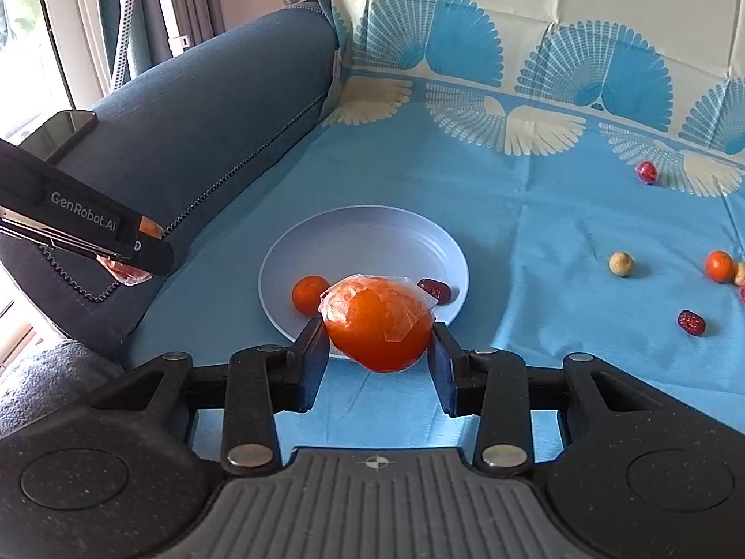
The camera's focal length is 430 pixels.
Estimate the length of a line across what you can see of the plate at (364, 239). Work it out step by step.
True span ~ 20.1 cm
Opposite edges: (258, 279), (465, 258)
Span in the image = sqrt((465 - 258)**2 + (279 - 258)**2) = 208 px
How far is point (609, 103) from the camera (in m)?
0.622
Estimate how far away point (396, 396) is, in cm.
33.2
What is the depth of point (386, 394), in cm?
33.3
